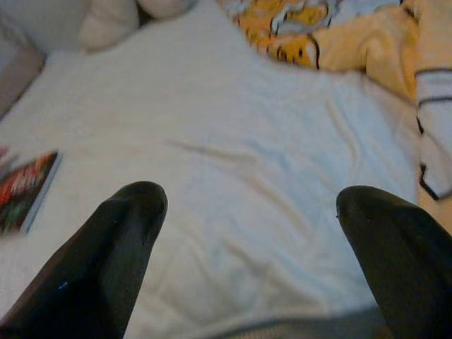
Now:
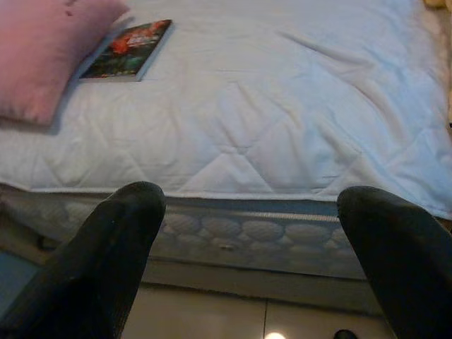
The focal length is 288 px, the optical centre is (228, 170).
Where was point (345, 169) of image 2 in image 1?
[262, 281]
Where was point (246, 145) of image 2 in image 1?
[154, 284]
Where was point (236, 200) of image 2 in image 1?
out of view
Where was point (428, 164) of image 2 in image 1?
[338, 250]
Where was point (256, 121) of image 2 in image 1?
[158, 251]
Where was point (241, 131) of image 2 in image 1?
hidden
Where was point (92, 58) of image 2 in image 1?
out of view
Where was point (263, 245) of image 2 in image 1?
out of view
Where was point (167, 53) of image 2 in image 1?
[55, 191]
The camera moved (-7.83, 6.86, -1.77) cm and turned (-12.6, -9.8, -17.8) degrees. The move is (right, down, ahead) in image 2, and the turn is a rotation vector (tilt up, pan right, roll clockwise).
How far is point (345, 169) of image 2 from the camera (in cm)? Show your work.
Same point in image 1: (262, 281)
Lens distortion: small
With the camera's turn undone = (262, 281) rotated by (12.6, 9.8, 17.8) degrees = (284, 228)
Shift in x = 284 - 345 = -61 px
Pixels from centre = 284 - 228 = 56 px
Depth = (focal length × move right - pixels from centre × move ahead) / shift = (288 × (-7.83) - 56 × (-1.77)) / (-61) = (-2255.04 - (-99.12)) / (-61) = -2155.92 / (-61) = 35.3 cm
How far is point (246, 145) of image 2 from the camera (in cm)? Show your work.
Same point in image 1: (154, 284)
Lens distortion: small
With the camera's turn undone = (154, 284) rotated by (12.6, 9.8, 17.8) degrees = (188, 196)
Shift in x = 188 - 246 = -58 px
Pixels from centre = 188 - 228 = -40 px
Depth = (focal length × move right - pixels from centre × move ahead) / shift = (288 × (-7.83) - (-40) × (-1.77)) / (-58) = (-2255.04 - 70.8) / (-58) = -2325.84 / (-58) = 40.1 cm
